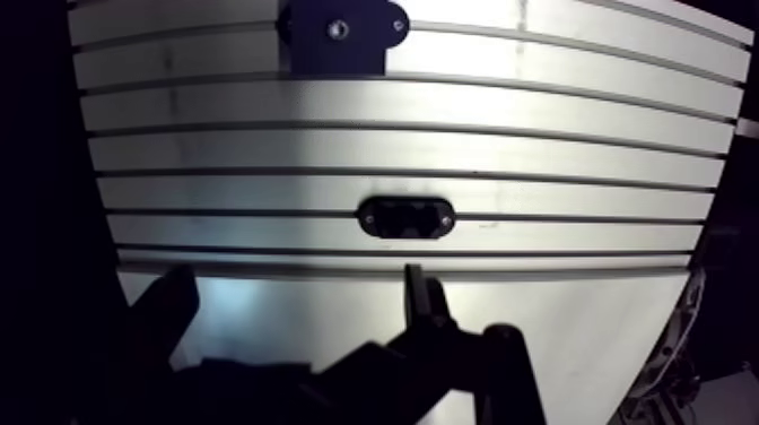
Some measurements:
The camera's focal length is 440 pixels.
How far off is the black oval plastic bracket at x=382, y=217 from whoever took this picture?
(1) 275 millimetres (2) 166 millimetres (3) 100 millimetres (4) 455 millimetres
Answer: 4
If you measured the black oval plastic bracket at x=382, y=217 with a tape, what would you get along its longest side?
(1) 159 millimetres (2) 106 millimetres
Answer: 2
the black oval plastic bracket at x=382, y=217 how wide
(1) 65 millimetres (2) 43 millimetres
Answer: 2
